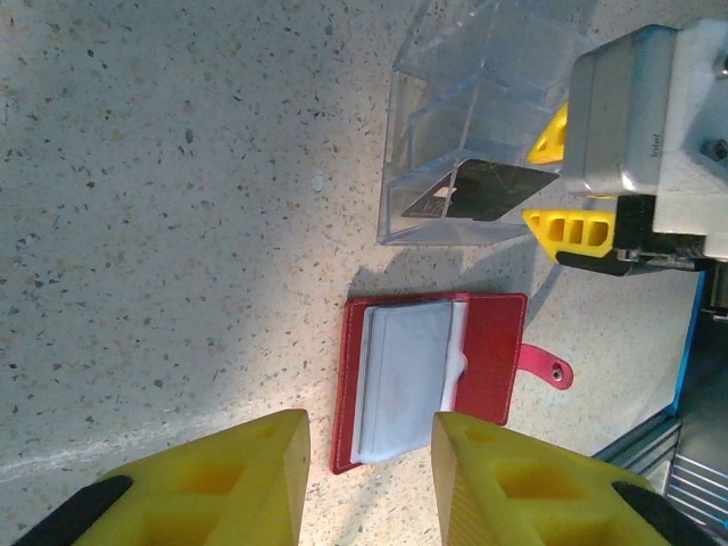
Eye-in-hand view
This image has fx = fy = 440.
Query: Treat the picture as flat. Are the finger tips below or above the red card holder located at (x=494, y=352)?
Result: In the picture, the finger tips are below the red card holder located at (x=494, y=352).
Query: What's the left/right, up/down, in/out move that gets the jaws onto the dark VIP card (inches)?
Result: 2.6 inches to the right, 0.1 inches up and 6.8 inches forward to reach the dark VIP card.
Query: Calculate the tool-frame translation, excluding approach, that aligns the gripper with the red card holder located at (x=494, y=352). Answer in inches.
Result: Aligning the claw with the red card holder located at (x=494, y=352) in the gripper's own frame takes 3.5 inches to the right and 4.8 inches down.
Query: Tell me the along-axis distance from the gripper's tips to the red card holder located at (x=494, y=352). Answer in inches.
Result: 7.6 inches in the pointing direction.
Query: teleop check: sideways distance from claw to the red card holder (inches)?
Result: Estimate: 3.5 inches to the right.
